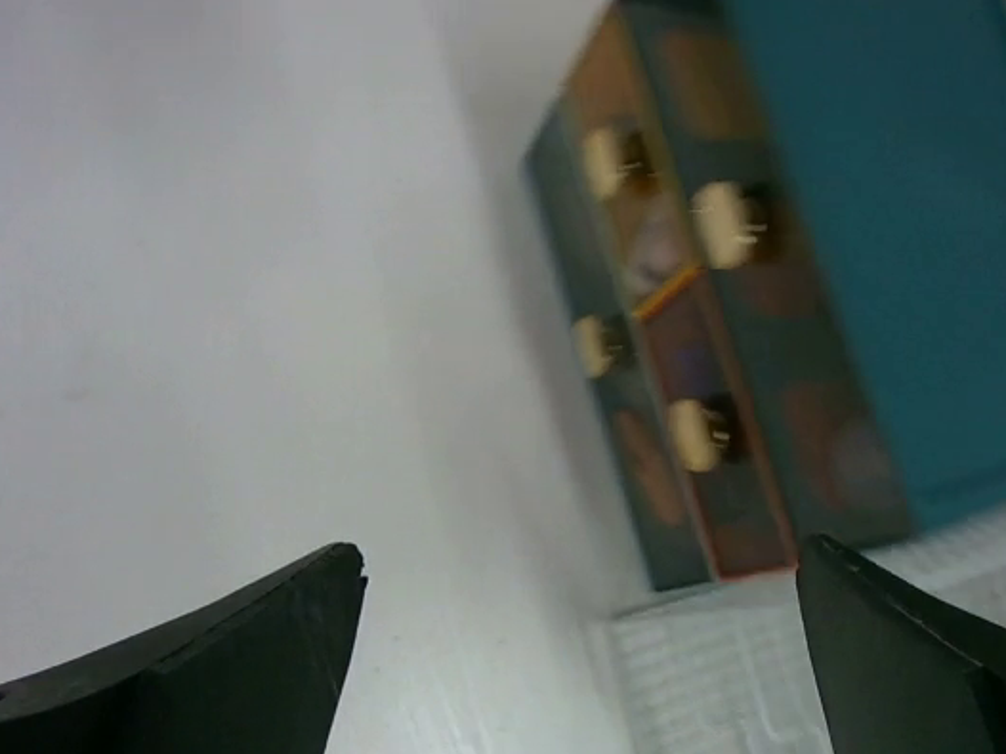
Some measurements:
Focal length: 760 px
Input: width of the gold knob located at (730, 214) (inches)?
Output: 1.3
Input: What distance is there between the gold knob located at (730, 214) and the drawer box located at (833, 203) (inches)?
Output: 1.8
